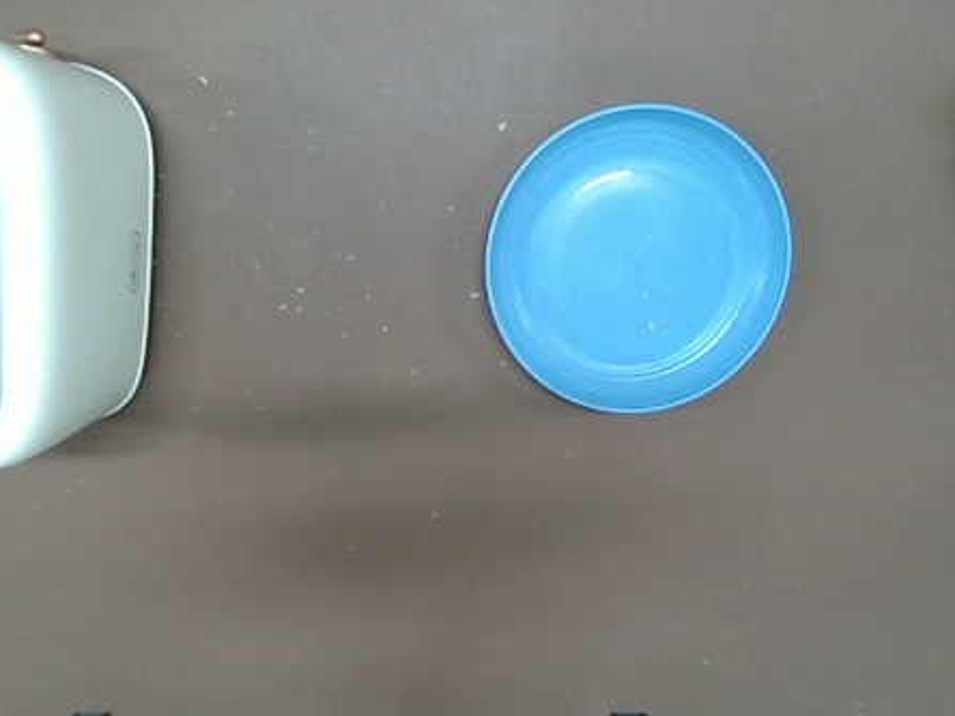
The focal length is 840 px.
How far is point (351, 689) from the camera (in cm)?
65.2
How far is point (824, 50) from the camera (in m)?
0.530
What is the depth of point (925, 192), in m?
0.551
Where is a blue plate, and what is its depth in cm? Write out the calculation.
Location: (642, 239)
Edge pixels: (638, 106), (638, 411)
Apparent span = 411 - 106 = 305 px
True span ≈ 19.8 cm
Depth = focal length × true span / apparent span = 840 × 19.8 / 305 = 54.5 cm
